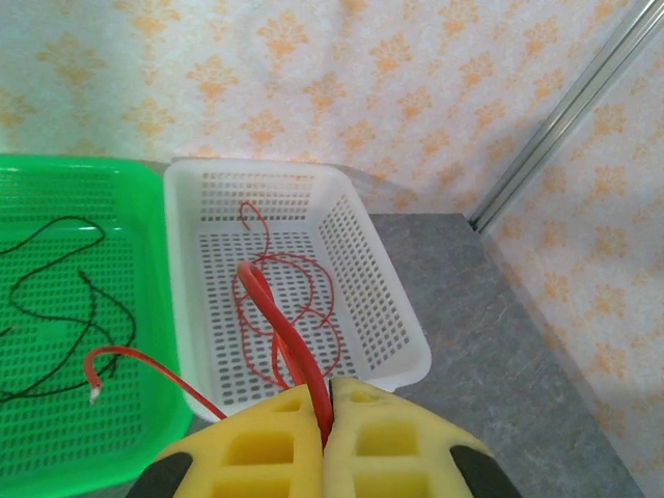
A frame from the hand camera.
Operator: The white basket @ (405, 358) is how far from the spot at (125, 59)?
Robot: 45.1 centimeters
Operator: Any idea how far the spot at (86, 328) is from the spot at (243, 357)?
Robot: 17.6 centimeters
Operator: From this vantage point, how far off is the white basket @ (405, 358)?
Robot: 47.1 centimeters
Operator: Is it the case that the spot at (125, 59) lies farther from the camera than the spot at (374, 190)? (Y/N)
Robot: N
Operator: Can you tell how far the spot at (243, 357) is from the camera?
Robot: 49.3 centimeters
